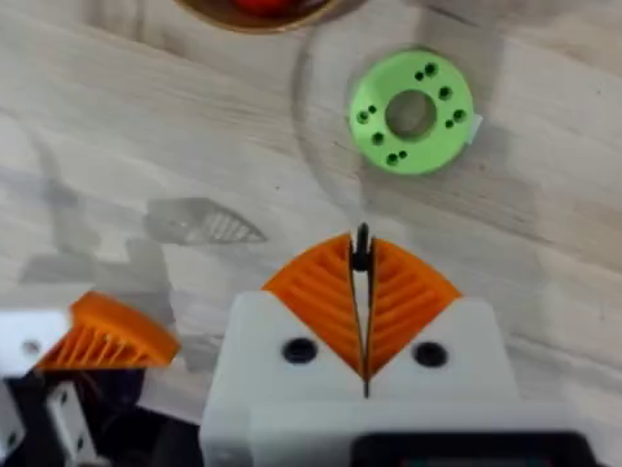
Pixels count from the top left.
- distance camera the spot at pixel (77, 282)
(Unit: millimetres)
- ~464 mm.
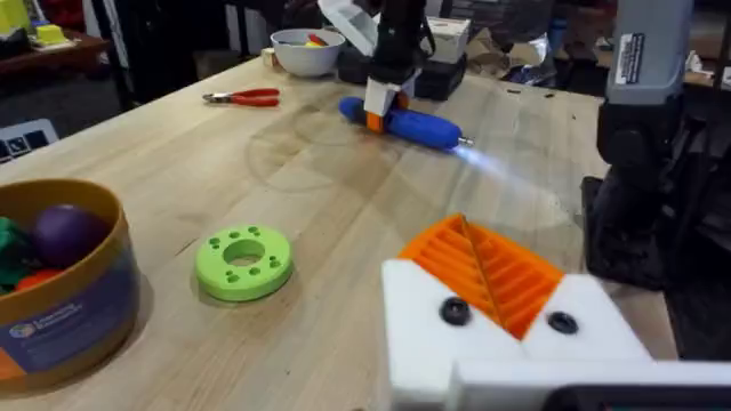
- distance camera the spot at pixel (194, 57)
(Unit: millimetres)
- ~2451 mm.
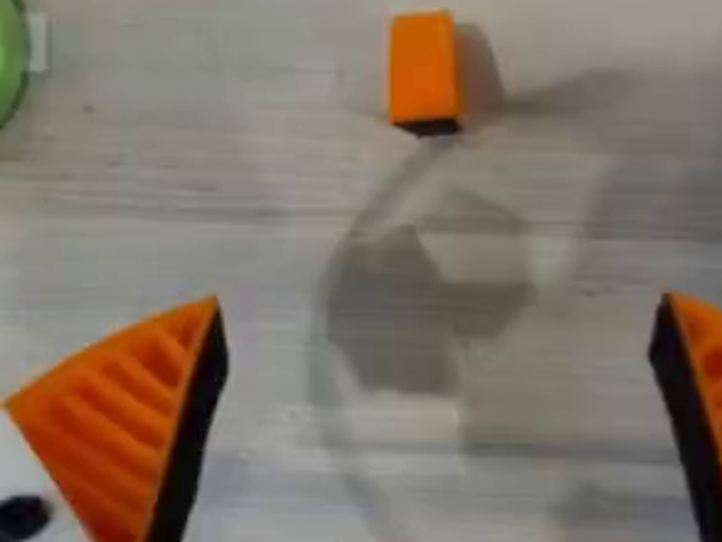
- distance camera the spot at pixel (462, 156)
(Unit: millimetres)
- ~346 mm.
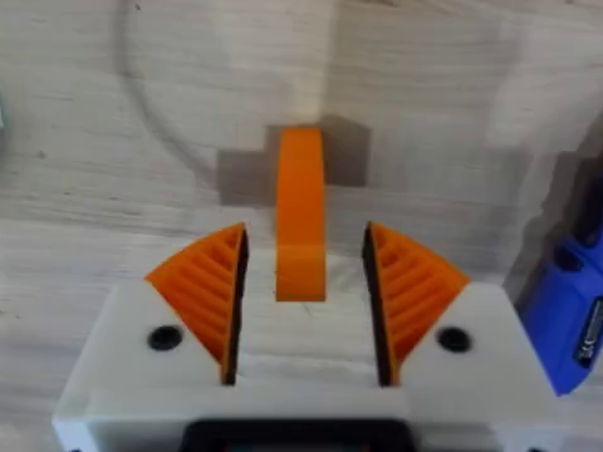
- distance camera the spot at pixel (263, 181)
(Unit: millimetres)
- ~249 mm.
